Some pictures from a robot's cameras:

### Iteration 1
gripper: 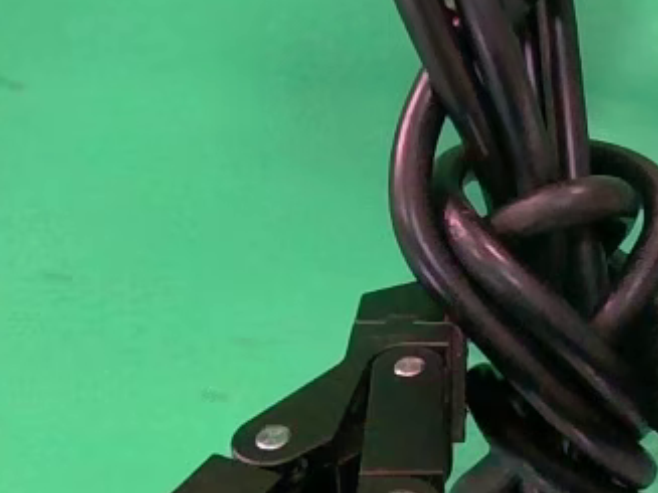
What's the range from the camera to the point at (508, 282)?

131 millimeters


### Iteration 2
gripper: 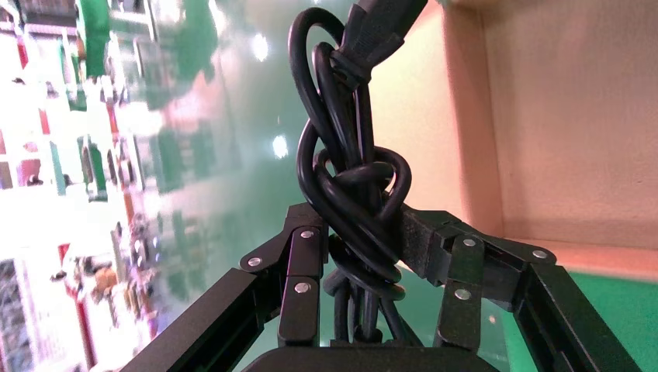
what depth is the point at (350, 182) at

138 millimeters

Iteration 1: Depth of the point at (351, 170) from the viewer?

215 millimeters

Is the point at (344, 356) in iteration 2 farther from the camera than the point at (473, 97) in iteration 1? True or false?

false

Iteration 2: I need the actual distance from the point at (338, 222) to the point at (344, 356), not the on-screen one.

69 millimeters

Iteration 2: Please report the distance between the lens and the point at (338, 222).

136 millimeters

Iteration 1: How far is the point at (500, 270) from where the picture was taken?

131 millimeters

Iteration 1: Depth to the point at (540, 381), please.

134 millimeters

